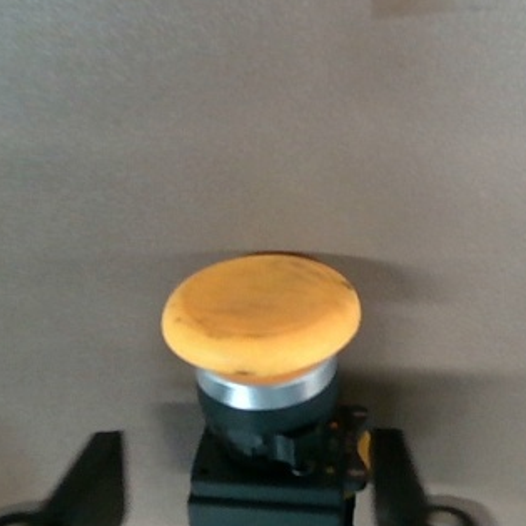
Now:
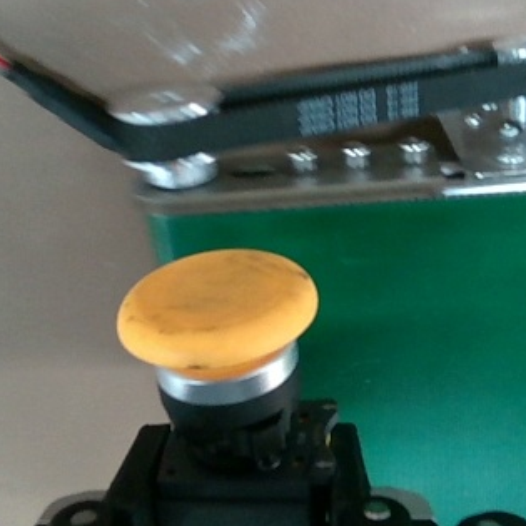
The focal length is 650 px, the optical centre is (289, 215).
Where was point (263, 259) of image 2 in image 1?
moved
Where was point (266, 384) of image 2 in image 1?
moved
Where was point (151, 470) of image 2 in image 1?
on the gripper
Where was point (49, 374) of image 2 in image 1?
out of view
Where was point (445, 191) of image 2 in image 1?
out of view
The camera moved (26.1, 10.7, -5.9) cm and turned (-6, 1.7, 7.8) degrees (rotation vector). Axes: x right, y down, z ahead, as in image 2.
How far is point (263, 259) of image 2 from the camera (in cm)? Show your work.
Same point in image 1: it moved, so can't triangulate
Depth: about 13.4 cm
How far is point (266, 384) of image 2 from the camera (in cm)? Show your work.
Same point in image 1: it moved, so can't triangulate
Depth: about 12.0 cm
